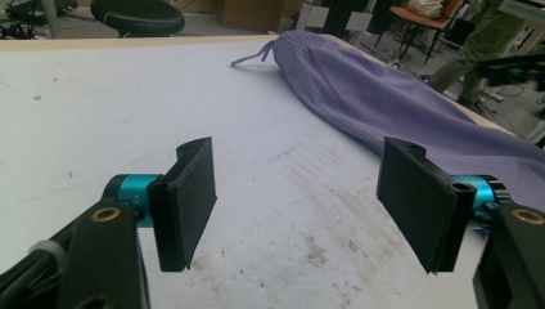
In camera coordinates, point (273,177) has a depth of 232 millimetres.
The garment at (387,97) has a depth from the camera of 340 millimetres.
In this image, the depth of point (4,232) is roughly 149 millimetres.
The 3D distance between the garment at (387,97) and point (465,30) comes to 4211 millimetres.
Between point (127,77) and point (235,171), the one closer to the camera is point (235,171).
